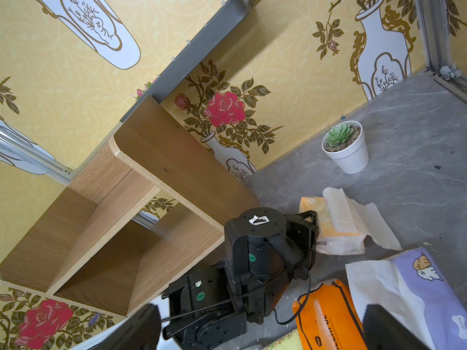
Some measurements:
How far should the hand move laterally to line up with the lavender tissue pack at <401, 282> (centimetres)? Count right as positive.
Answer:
19.0
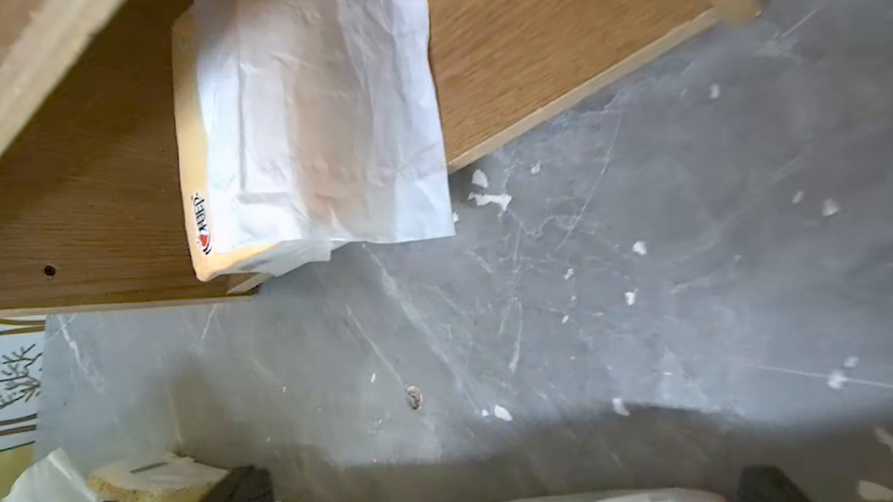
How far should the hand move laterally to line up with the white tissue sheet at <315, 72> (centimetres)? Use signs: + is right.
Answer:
-7.6
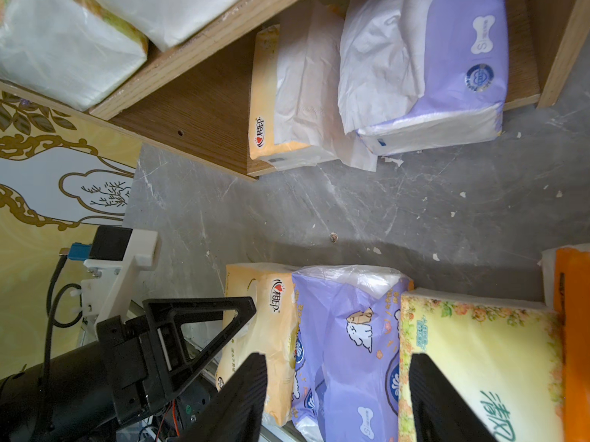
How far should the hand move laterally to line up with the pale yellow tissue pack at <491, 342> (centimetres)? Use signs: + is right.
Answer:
9.5
